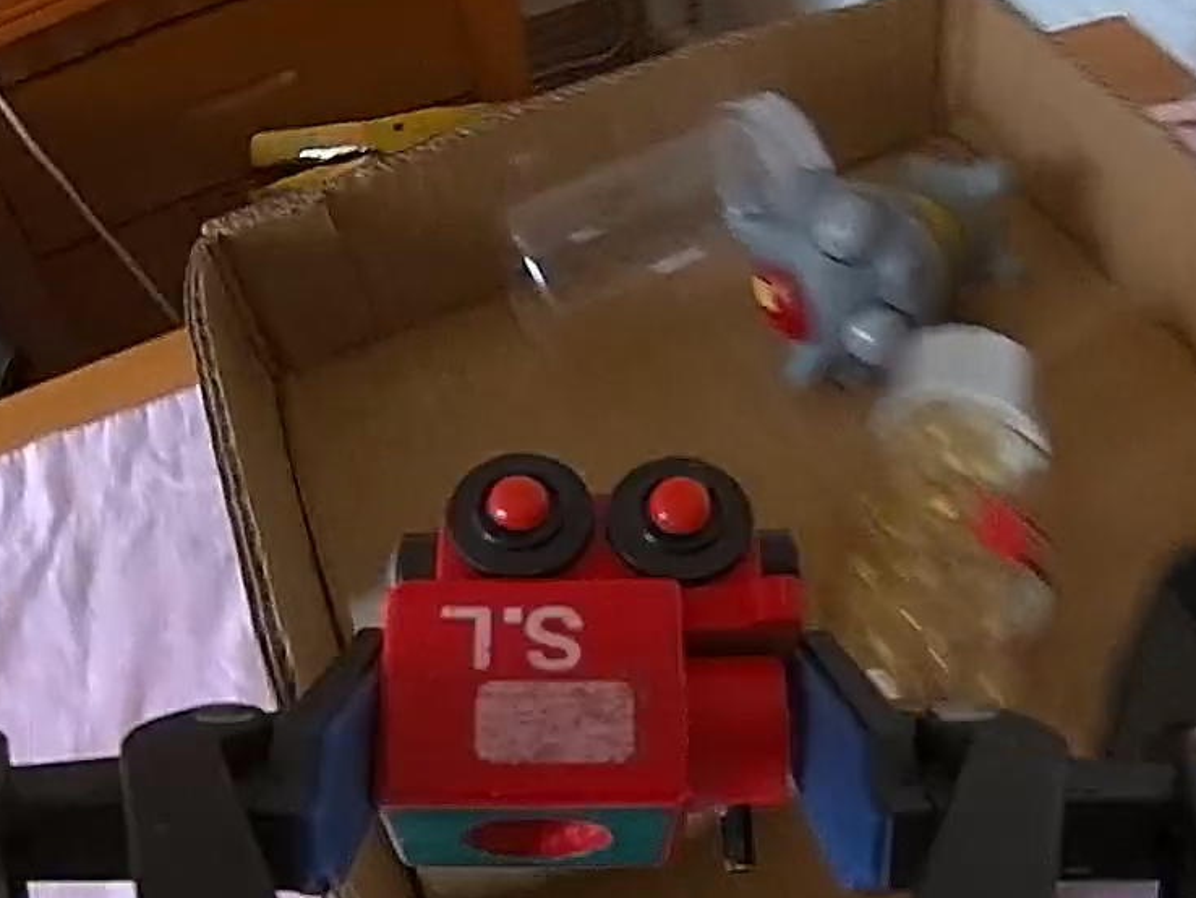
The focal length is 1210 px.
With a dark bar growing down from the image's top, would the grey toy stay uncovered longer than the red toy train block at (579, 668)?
No.

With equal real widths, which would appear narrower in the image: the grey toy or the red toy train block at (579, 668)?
The grey toy.

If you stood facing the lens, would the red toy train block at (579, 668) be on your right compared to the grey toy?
Yes.

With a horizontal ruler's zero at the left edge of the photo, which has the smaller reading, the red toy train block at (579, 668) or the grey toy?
The red toy train block.

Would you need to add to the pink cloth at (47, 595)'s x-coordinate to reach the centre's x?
Yes.

